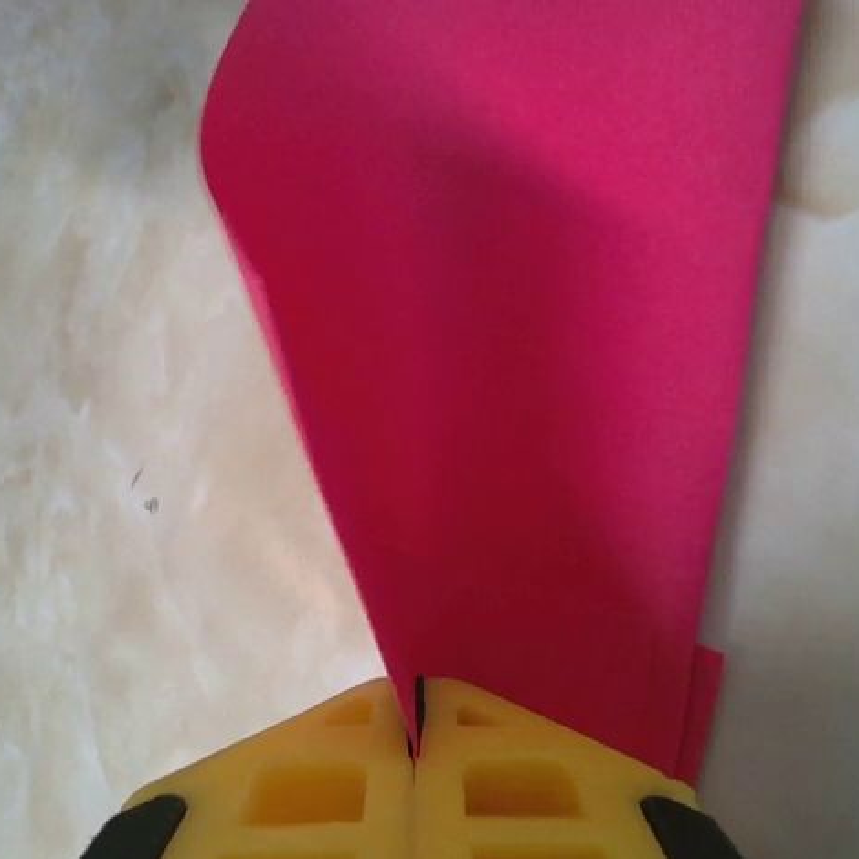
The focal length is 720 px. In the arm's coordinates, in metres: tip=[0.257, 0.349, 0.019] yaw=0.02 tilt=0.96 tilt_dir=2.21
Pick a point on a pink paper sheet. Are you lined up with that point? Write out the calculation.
Pink paper sheet: pixel (541, 366)
Going straight down, the gripper lands at: (457, 713)
Gap right in the image ≈ 0.020 m
Gap up in the image ≈ 0.045 m
Image right, in the arm's axes = (cos(yaw), sin(yaw)) = (cos(0.02), sin(0.02)) = (1.000, 0.020)
Image up, in the arm's axes = (-sin(yaw), cos(yaw)) = (-0.020, 1.000)
Move = gap right × image right + gap up × image up = 0.020 × (1.000, 0.020) + 0.045 × (-0.020, 1.000) = (0.019, 0.045) m
New position = tip + move = (0.257, 0.349) + (0.019, 0.045) = (0.276, 0.394) m
Length of the move = √(0.019² + 0.045²) = 0.049 m
Lined up (within 0.02 m)? 0.049 ≥ 0.02, so no
